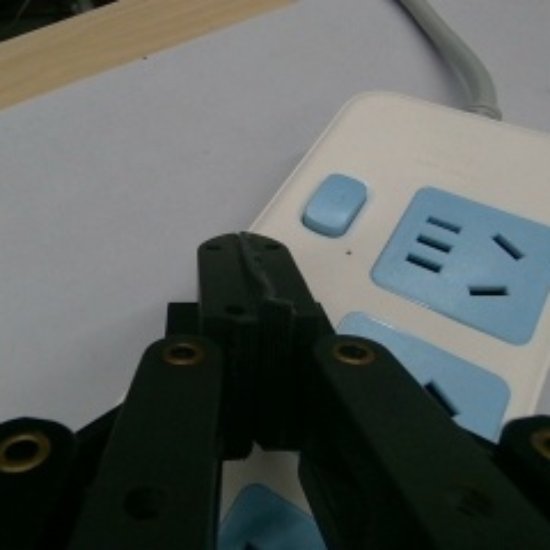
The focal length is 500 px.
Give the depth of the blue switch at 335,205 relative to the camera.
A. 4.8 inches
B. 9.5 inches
A.
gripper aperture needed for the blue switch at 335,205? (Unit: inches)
0.5 inches
